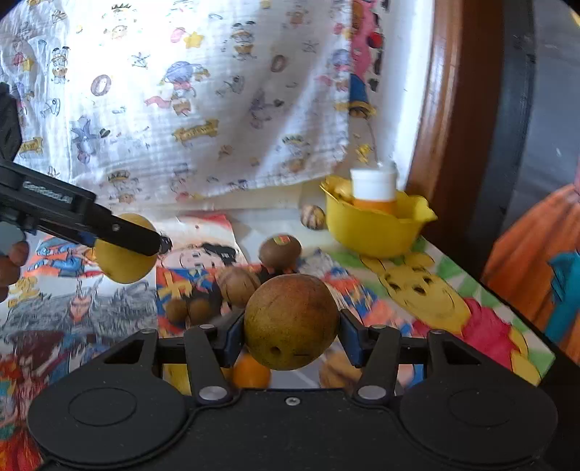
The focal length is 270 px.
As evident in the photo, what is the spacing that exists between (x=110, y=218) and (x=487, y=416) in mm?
189

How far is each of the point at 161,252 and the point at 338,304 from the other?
28.2 cm

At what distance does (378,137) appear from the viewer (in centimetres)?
54.5

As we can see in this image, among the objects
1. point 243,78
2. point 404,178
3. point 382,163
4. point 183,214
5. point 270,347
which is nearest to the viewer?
point 270,347

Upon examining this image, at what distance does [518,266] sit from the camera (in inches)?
19.56

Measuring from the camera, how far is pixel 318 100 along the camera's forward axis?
43.5 centimetres

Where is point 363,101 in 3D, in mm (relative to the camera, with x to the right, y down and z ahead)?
(145, -307, 486)

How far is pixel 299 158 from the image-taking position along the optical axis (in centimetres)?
47.8

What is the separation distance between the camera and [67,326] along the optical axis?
0.221m

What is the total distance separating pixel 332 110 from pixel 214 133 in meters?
0.224

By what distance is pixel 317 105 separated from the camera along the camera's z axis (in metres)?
0.439

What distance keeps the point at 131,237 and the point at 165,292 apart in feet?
0.576

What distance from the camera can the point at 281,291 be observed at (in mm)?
121

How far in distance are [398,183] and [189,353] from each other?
606 millimetres

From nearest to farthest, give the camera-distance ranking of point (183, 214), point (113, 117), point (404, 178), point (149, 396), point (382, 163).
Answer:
point (149, 396), point (113, 117), point (382, 163), point (183, 214), point (404, 178)

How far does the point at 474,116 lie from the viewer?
0.453 meters

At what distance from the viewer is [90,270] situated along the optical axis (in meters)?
0.321

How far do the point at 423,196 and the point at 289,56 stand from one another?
15.22 inches

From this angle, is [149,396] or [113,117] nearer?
[149,396]

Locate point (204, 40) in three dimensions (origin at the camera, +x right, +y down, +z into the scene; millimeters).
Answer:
(-128, -305, 290)

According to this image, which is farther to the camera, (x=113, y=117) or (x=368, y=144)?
(x=368, y=144)

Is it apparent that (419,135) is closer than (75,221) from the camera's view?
No

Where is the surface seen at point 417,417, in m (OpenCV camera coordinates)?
(0.026, 0.035, 0.044)
